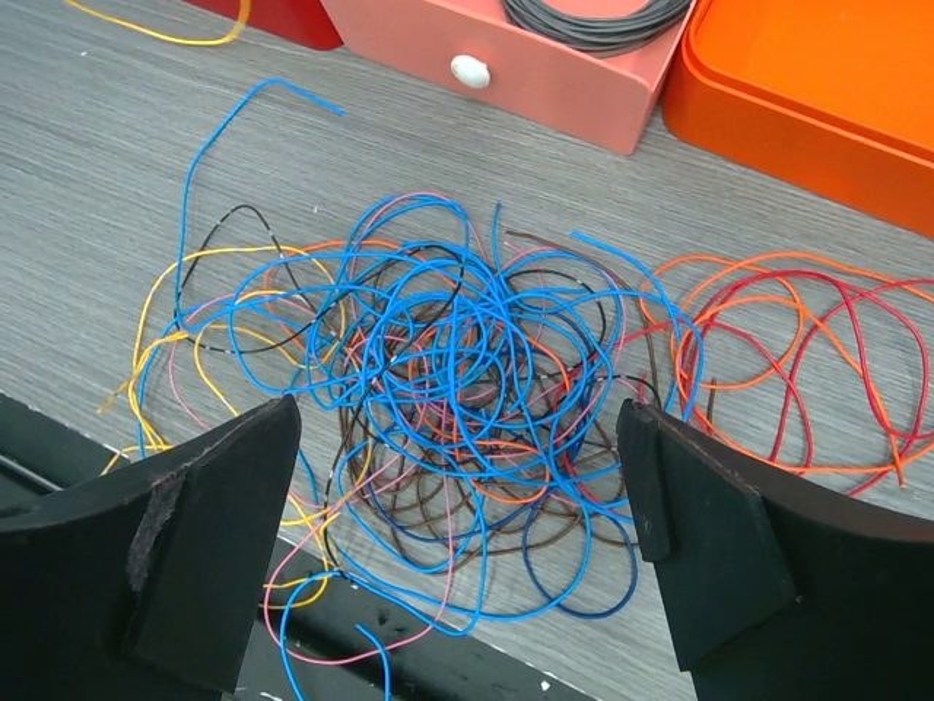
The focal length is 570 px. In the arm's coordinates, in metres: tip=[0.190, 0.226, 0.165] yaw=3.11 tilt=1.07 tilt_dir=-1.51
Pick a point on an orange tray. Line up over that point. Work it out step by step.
Orange tray: pixel (756, 88)
Spot straight below the gripper: (511, 439)
Gap right in the image ≈ 0.113 m
Gap up in the image ≈ 0.149 m
Image right, in the arm's axes = (cos(yaw), sin(yaw)) = (cos(3.11), sin(3.11)) = (-1.000, 0.032)
Image up, in the arm's axes = (-sin(yaw), cos(yaw)) = (-0.032, -1.000)
Move = gap right × image right + gap up × image up = 0.113 × (-1.000, 0.032) + 0.149 × (-0.032, -1.000) = (-0.118, -0.145) m
Goal = tip + move = (0.190, 0.226) + (-0.118, -0.145) = (0.072, 0.081) m
Length of the move = √((-0.118)² + (-0.145)²) = 0.187 m
Lined up to begin with (within 0.02 m)? 0.187 ≥ 0.02, so no
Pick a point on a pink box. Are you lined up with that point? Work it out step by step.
Pink box: pixel (599, 101)
Spot straight below the gripper: (511, 439)
Gap right in the image ≈ 0.047 m
Gap up in the image ≈ 0.158 m
Image right, in the arm's axes = (cos(yaw), sin(yaw)) = (cos(3.11), sin(3.11)) = (-1.000, 0.032)
Image up, in the arm's axes = (-sin(yaw), cos(yaw)) = (-0.032, -1.000)
Move = gap right × image right + gap up × image up = 0.047 × (-1.000, 0.032) + 0.158 × (-0.032, -1.000) = (-0.052, -0.156) m
Goal = tip + move = (0.190, 0.226) + (-0.052, -0.156) = (0.138, 0.070) m
Length of the move = √((-0.052)² + (-0.156)²) = 0.164 m
Lined up (within 0.02 m)? 0.164 ≥ 0.02, so no
